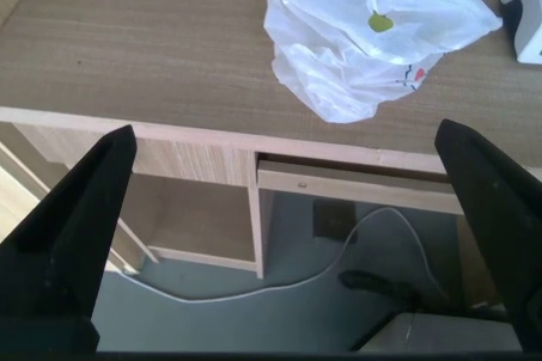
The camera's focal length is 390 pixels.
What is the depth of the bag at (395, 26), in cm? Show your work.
Physical size: about 19.1 cm
Endpoints: (265, 26), (499, 26)
Apparent size = 499 - 265 = 234 px
Depth = focal length * physical size / apparent size = 390 * 19.1 / 234 = 31.8 cm
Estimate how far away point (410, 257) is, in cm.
96.5
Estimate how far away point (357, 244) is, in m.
0.986
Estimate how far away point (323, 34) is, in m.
0.329
